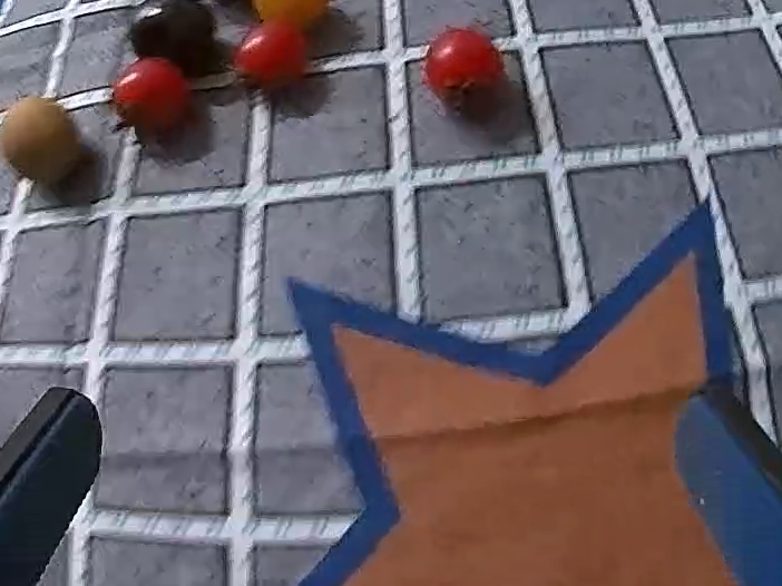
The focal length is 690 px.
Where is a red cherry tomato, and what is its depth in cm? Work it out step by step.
Position in the image: (275, 54)
Opposite edges: (234, 55), (308, 55)
Size in the image = 308 - 234 = 74 px
True size ≈ 2.1 cm
Distance = focal length * true size / size in the image = 690 * 2.1 / 74 = 19.6 cm
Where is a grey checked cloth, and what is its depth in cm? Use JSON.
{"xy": [683, 44], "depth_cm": 19.0}
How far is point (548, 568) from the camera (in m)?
0.125
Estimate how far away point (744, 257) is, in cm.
15.3
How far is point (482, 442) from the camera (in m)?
0.141
